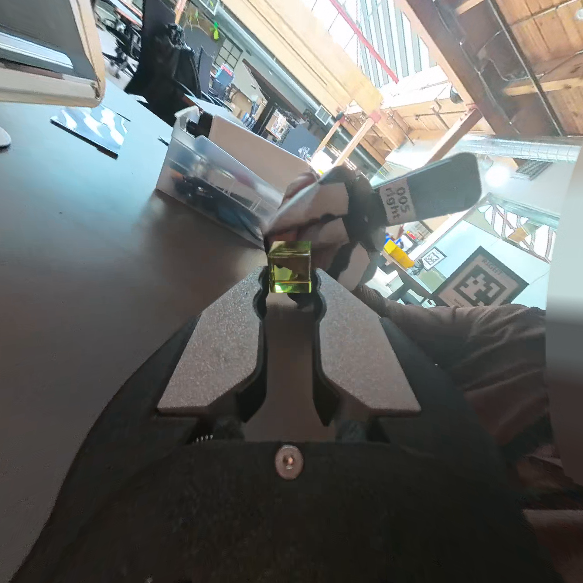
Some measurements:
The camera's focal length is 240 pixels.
Does the surface at (487,475) or the surface at (472,28) sit farther from the camera? -> the surface at (472,28)
depth from camera for the surface at (233,203) -> roughly 0.388 m
Tell me if the surface at (483,404) is nearer to the camera than 0.3 m. True or false? -> false
If I drew a straight line from the surface at (527,14) to the surface at (233,203), how long would it be? -> roughly 4.667 m
Identify the one closer to the camera: the surface at (527,14) or the surface at (126,46). -> the surface at (527,14)
